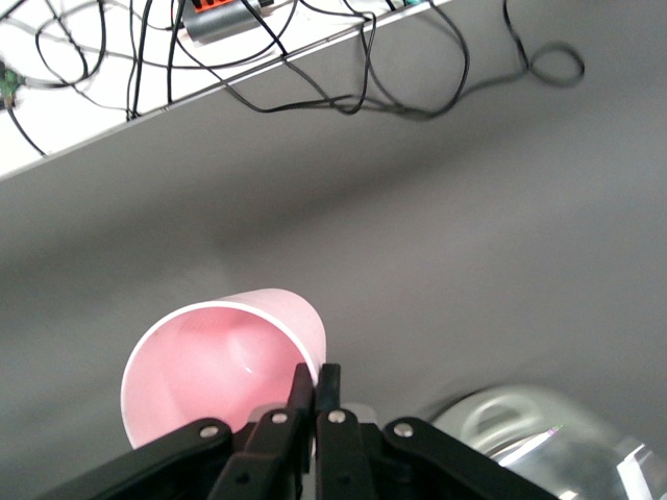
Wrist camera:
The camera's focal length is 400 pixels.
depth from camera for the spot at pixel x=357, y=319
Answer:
Roughly 19.7 inches
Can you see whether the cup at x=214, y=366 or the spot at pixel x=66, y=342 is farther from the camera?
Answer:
The spot at pixel x=66, y=342
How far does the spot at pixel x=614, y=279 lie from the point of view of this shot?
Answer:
Roughly 19.9 inches
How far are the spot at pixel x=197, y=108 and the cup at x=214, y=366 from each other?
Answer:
Roughly 15.7 inches
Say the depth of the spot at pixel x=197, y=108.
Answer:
Roughly 19.7 inches
